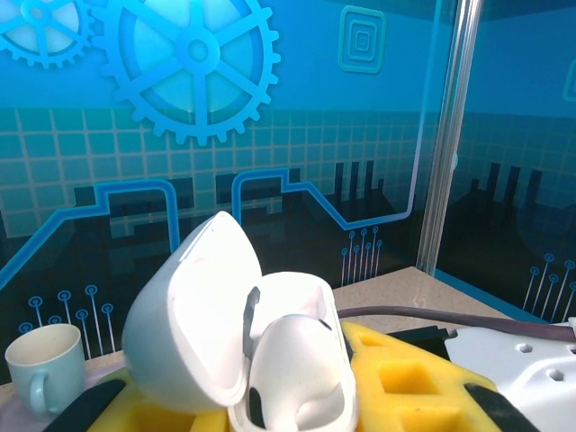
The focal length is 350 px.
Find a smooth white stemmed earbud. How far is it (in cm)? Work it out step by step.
Pixel: (297, 369)
Opposite edges: (260, 404), (328, 326)
Apparent size = sqrt((328 - 260)^2 + (404 - 326)^2) = 103 px
Actual size ≈ 1.6 cm
Distance = focal length * actual size / apparent size = 350 * 1.6 / 103 = 5.4 cm
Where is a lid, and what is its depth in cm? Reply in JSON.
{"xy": [219, 270], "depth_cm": 7.1}
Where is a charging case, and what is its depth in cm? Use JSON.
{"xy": [186, 341], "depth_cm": 4.7}
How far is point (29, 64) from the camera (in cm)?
44.2
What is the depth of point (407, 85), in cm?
77.7
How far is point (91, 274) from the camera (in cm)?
55.1
